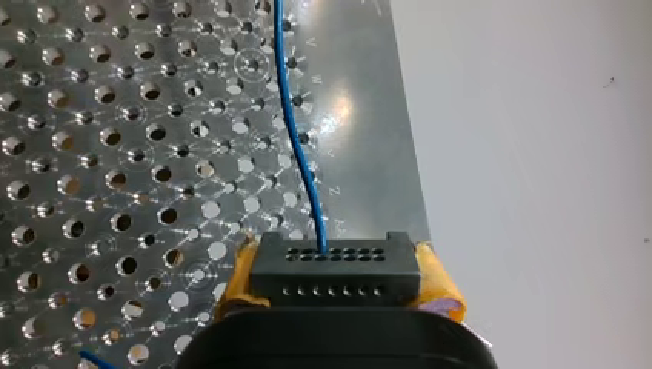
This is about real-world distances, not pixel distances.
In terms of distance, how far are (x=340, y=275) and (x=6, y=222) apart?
0.568 feet

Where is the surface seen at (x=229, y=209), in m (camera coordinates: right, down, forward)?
(-0.048, 0.006, 0.226)

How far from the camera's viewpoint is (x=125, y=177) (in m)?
0.216

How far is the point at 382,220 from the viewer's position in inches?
9.63

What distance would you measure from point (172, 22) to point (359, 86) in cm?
9.9

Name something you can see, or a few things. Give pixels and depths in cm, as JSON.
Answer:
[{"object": "connector", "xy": [334, 269], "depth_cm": 10.6}]

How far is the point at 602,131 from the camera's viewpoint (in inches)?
40.65

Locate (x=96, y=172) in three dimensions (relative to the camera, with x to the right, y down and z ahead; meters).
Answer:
(-0.106, -0.011, 0.213)

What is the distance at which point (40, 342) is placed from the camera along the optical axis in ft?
0.656

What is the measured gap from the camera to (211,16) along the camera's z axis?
0.235 meters

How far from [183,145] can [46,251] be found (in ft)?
0.248

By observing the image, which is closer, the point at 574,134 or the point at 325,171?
the point at 325,171

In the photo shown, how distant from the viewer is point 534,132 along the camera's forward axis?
97.6 cm

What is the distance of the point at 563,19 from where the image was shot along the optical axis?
1.051 metres

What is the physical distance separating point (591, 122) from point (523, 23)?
0.865 ft

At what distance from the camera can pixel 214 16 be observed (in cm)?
23.5

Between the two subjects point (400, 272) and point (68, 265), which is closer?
point (400, 272)

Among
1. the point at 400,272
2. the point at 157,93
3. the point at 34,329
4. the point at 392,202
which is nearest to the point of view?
the point at 400,272
